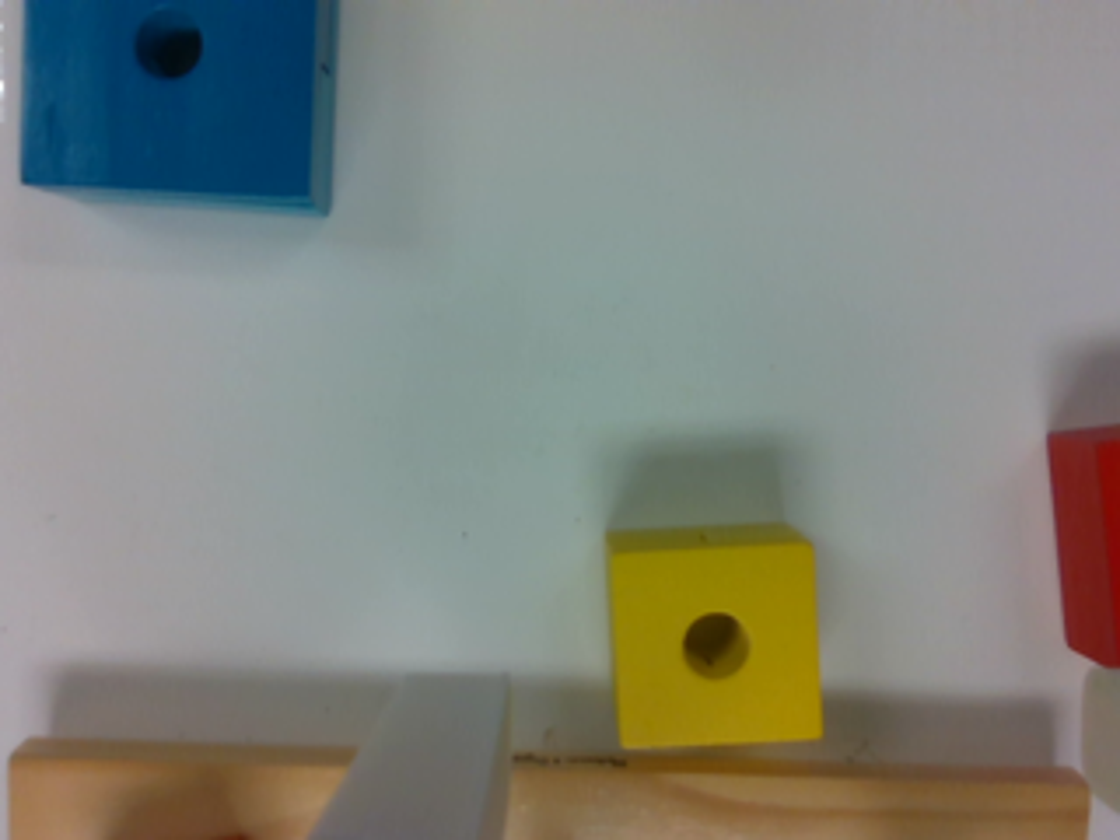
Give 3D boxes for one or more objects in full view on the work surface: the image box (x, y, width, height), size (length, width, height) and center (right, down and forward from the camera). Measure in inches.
- yellow cube: [609, 525, 213, 224]; [2.0, 2.0, 1.2]; [1.5, 2.1, 11.0] in

